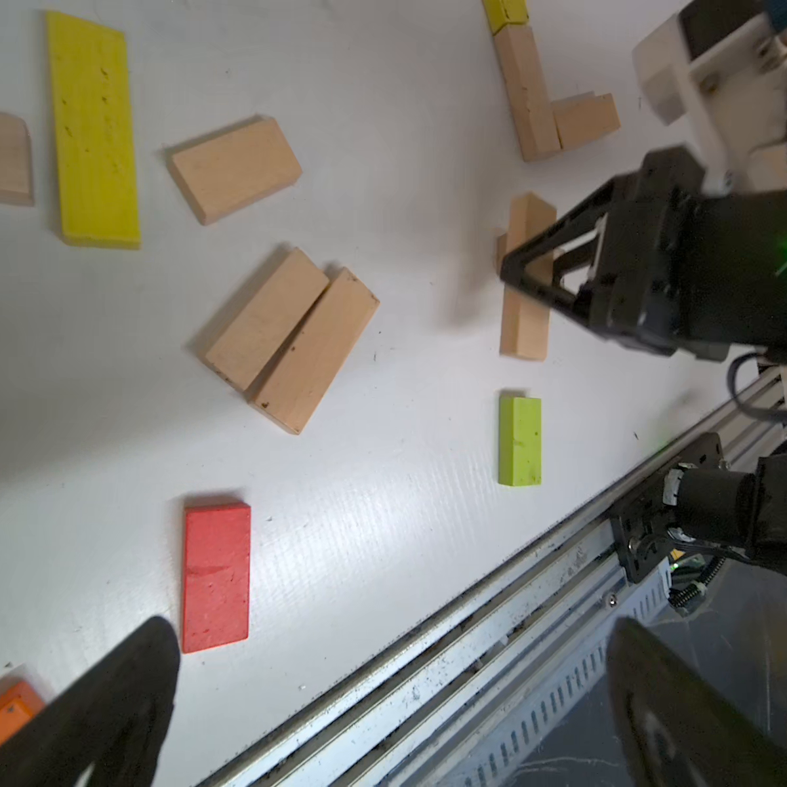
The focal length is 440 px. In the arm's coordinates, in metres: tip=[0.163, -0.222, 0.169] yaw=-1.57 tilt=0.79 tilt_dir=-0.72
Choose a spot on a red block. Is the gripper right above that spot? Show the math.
Red block: at (218, 526)
Spot straight below the gripper: (234, 528)
Gap right in the picture ≈ -0.008 m
Gap up in the picture ≈ 0.001 m
Picture right, in the arm's axes = (cos(yaw), sin(yaw)) = (cos(-1.57), sin(-1.57)) = (0.001, -1.000)
Picture up, in the arm's axes = (-sin(yaw), cos(yaw)) = (1.000, 0.001)
Move = gap right × picture right + gap up × picture up = -0.008 × (0.001, -1.000) + 0.001 × (1.000, 0.001) = (0.001, 0.008) m
Goal = tip + move = (0.163, -0.222) + (0.001, 0.008) = (0.164, -0.214) m
Length of the move = √(0.001² + 0.008²) = 0.008 m
Lined up (within 0.02 m)? 0.008 < 0.02, so yes
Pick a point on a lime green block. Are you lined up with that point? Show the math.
Lime green block: at (520, 411)
Spot straight below the gripper: (234, 528)
Gap right in the picture ≈ 0.192 m
Gap up in the picture ≈ 0.057 m
Picture right, in the arm's axes = (cos(yaw), sin(yaw)) = (cos(-1.57), sin(-1.57)) = (0.001, -1.000)
Picture up, in the arm's axes = (-sin(yaw), cos(yaw)) = (1.000, 0.001)
Move = gap right × picture right + gap up × picture up = 0.192 × (0.001, -1.000) + 0.057 × (1.000, 0.001) = (0.057, -0.192) m
Goal = tip + move = (0.163, -0.222) + (0.057, -0.192) = (0.220, -0.414) m
Length of the move = √(0.057² + (-0.192)²) = 0.200 m
Lined up (within 0.02 m)? 0.200 ≥ 0.02, so no
